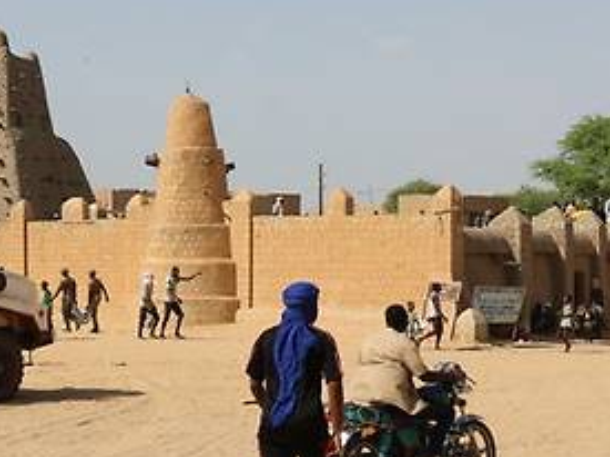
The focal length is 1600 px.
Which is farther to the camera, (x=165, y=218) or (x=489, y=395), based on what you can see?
(x=165, y=218)

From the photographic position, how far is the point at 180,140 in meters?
43.8

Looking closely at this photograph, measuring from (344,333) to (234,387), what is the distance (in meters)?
14.0

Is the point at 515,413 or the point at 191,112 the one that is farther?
the point at 191,112

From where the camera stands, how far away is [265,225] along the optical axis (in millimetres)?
42407

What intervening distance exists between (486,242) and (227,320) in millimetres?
7587

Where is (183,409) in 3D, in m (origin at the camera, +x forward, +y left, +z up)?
(19.19, 1.46, -2.17)

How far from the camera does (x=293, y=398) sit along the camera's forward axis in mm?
8566

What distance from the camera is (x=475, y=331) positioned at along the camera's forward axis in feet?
114

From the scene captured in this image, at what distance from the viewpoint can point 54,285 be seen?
162 ft

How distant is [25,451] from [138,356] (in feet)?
47.9

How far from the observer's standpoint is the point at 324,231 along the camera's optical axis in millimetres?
40233

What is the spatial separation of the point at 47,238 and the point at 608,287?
56.8 ft

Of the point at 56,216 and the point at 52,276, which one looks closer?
the point at 52,276

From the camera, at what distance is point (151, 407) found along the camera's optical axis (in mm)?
19445

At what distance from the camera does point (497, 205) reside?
77.7m

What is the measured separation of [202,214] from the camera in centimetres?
4337

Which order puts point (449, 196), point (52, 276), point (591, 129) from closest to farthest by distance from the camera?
1. point (449, 196)
2. point (52, 276)
3. point (591, 129)

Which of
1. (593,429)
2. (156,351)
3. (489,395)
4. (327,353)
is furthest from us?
(156,351)

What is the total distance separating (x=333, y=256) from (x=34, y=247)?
14021 millimetres

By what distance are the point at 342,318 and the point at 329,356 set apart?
1168 inches

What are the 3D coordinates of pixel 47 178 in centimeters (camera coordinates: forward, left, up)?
(7066, 1143, 222)

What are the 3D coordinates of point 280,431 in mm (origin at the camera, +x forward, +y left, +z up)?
(8513, 130, -1075)
